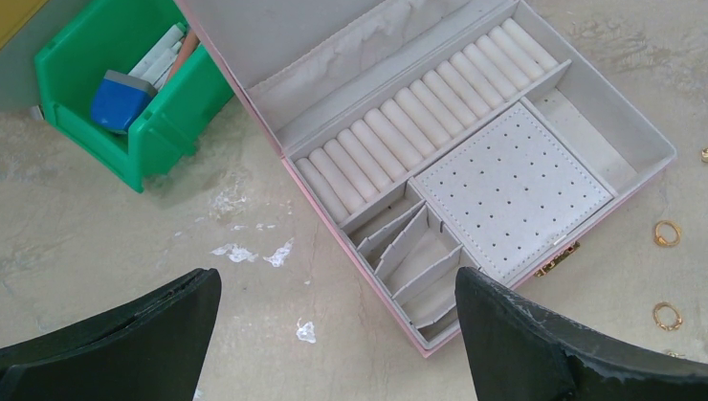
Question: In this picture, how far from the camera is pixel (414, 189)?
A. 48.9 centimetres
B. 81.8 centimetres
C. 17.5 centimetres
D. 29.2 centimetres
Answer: D

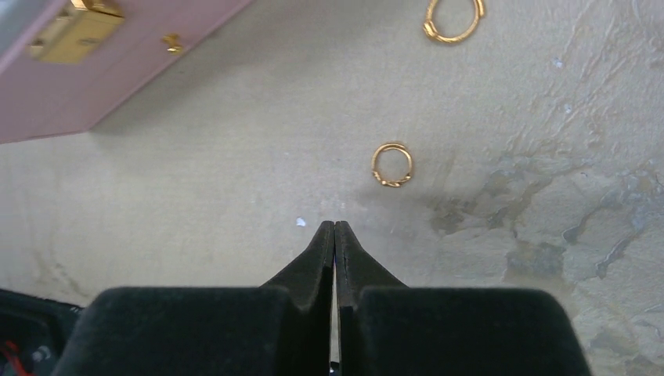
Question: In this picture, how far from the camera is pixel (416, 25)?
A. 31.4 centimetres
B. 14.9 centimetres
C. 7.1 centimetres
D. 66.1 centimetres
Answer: B

